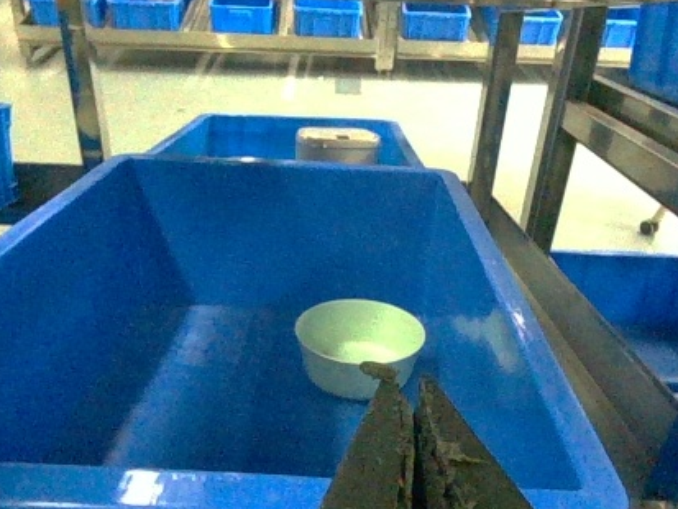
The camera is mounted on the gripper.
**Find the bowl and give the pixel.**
x=358, y=345

